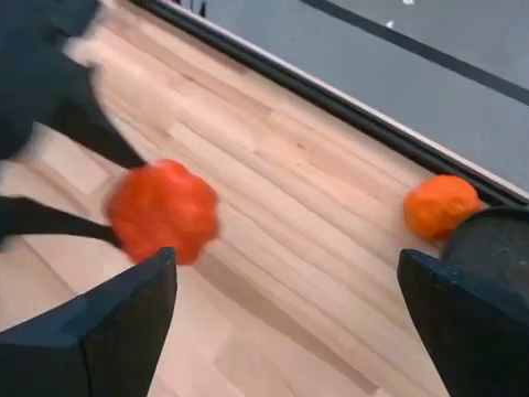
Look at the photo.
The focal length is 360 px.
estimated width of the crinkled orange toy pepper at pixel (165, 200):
6.9 centimetres
